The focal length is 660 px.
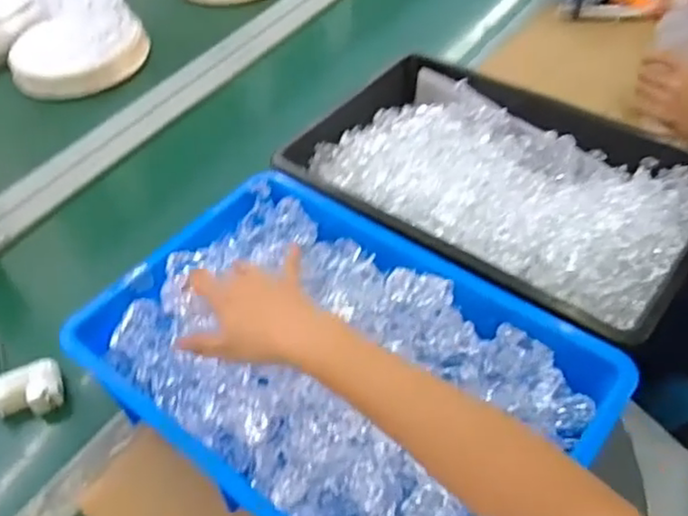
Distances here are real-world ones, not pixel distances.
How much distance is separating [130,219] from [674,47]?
36.04 inches

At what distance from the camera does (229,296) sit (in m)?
0.509

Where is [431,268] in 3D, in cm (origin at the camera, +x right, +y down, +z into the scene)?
(8.2, 1.0, 61.4)

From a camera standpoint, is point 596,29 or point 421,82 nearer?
point 421,82

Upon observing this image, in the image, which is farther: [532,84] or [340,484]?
[532,84]

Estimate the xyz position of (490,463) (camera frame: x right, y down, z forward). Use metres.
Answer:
(0.084, 0.118, 0.380)

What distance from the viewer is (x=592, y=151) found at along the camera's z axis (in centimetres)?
74.0

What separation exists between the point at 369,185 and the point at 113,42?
0.533m

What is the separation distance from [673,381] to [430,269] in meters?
0.511

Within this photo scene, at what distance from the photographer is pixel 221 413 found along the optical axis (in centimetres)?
51.4

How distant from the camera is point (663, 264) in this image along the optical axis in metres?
0.599

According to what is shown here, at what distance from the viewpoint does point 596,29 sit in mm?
1005

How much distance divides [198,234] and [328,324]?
0.240 metres

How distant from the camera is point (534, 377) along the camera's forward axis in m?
0.527

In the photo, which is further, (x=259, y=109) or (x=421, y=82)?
(x=259, y=109)

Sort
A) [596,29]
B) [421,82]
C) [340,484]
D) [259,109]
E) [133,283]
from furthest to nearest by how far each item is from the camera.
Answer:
[259,109]
[596,29]
[421,82]
[133,283]
[340,484]

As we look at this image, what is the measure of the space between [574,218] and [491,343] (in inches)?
6.45

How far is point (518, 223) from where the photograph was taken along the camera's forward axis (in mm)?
641

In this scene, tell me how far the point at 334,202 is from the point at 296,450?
262 millimetres

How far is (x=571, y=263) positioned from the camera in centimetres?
58.9

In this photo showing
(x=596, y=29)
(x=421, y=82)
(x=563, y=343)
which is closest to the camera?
(x=563, y=343)

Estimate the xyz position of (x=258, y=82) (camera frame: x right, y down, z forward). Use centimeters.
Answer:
(-16.6, -34.0, 128.3)

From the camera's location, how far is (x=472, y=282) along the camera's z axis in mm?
597
